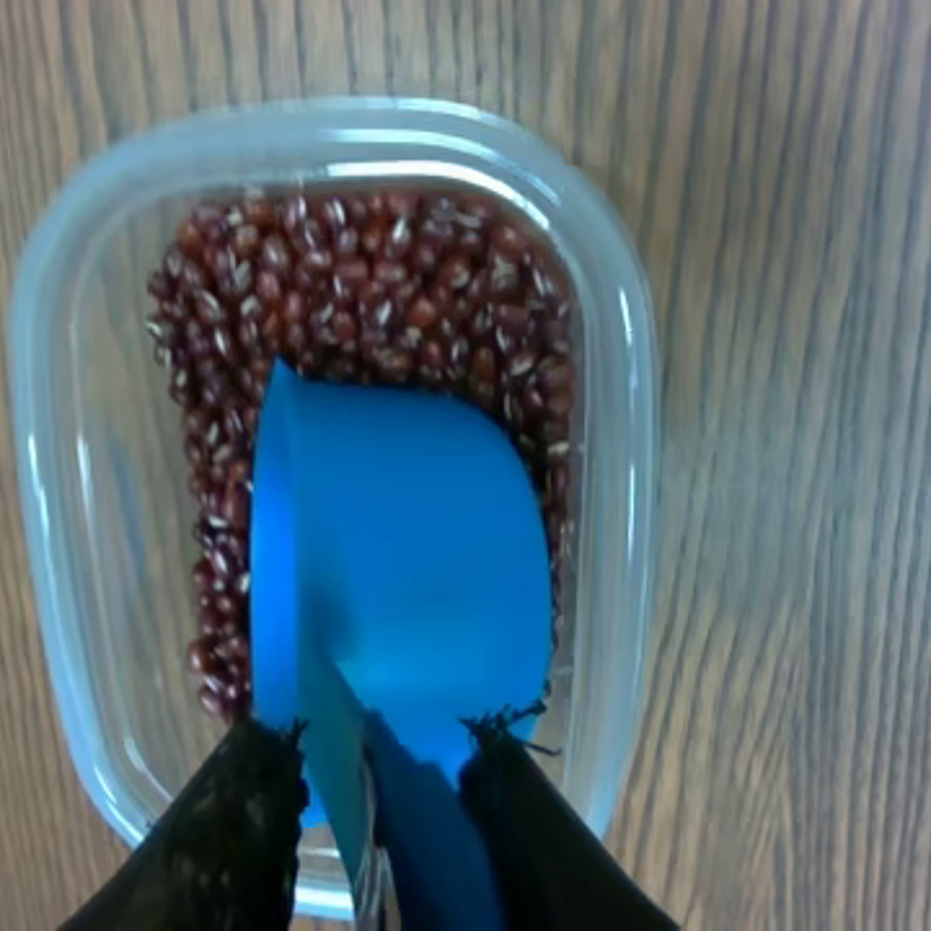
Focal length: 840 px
For alignment with the bowl at column 125, row 451, would you move the gripper left or right?

Pretty sure it's left.

How far away from the viewer does the bowl at column 125, row 451 sit (cm)?

23.8 centimeters.

